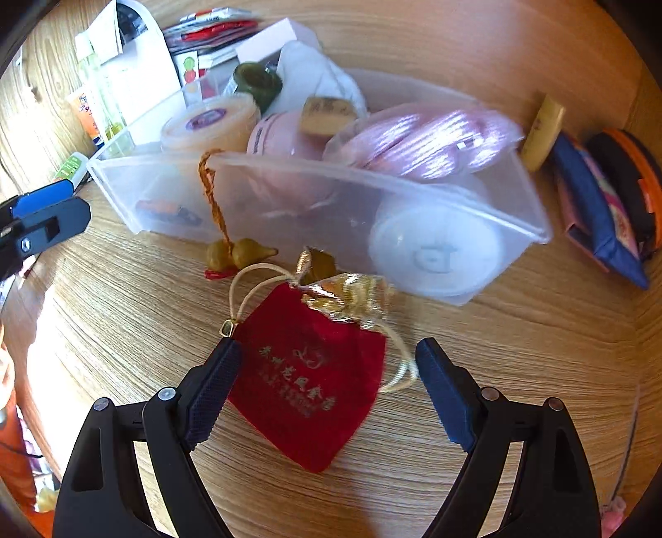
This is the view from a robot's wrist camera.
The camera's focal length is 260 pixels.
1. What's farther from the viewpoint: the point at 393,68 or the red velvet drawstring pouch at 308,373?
The point at 393,68.
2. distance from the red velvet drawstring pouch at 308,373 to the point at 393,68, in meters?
0.325 meters.
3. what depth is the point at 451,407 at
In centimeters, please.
7.0 centimeters.
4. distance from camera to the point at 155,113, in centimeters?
21.3 centimeters.
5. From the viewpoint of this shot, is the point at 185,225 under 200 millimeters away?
Yes.
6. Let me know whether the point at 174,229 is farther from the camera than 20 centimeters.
No.
